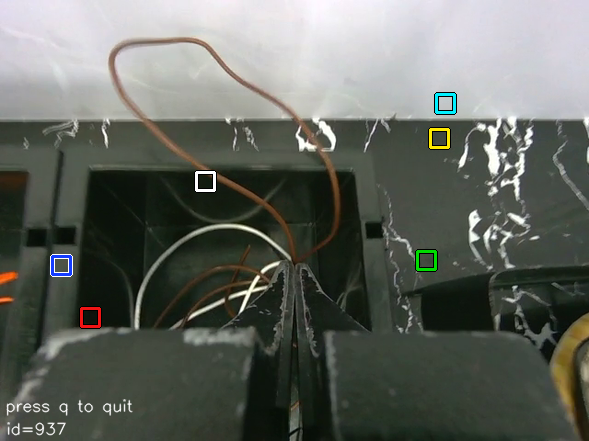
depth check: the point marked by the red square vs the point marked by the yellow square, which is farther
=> the point marked by the yellow square
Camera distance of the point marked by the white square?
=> around 14.8cm
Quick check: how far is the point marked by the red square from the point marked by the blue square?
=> around 2.2cm
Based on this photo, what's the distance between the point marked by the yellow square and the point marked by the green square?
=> around 9.0cm
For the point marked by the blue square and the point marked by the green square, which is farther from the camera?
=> the point marked by the green square
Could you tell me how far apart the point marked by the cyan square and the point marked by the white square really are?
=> around 17.6cm
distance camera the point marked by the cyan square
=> around 23.9cm
